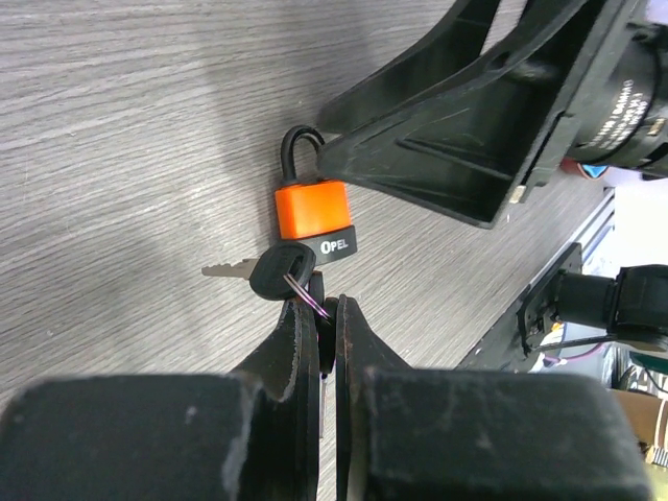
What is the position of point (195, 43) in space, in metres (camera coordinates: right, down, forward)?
(-0.061, -0.092, 0.179)

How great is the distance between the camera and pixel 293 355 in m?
0.089

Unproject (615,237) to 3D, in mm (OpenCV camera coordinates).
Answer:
(508, -28, 736)

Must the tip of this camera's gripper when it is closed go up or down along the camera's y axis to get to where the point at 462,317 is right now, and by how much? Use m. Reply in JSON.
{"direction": "down", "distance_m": 0.041}

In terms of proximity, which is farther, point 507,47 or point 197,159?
point 197,159

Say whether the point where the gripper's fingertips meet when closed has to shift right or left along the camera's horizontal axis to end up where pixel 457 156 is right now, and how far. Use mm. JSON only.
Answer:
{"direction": "right", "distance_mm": 55}

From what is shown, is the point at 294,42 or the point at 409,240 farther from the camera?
the point at 409,240

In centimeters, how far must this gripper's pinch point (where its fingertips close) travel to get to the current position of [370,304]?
13.4

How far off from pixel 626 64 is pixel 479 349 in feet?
0.969

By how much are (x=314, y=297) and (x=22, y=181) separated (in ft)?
0.363

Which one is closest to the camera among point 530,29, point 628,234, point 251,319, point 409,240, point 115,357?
point 530,29

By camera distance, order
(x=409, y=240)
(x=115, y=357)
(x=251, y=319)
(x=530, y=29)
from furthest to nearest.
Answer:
1. (x=409, y=240)
2. (x=251, y=319)
3. (x=115, y=357)
4. (x=530, y=29)

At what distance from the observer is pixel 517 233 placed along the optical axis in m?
0.439

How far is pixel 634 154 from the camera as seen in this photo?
184 mm

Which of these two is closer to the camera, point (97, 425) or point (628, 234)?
point (97, 425)

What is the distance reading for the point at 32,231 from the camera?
14.5cm

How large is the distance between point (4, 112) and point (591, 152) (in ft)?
0.766

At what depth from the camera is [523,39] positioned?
0.472ft

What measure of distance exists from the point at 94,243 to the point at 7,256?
0.027 m

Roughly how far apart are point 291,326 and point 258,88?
140 millimetres

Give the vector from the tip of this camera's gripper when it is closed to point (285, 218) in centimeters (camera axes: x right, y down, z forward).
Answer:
(-2.1, -3.5, 5.5)

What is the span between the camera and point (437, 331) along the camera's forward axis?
34.6 centimetres

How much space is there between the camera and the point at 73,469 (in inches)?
1.16

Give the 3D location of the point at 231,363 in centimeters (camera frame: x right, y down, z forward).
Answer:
(-5.3, 5.6, 20.8)

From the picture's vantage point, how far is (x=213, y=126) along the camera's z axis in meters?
0.189

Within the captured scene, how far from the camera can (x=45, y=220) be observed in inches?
5.80

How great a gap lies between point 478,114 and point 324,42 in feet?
0.358
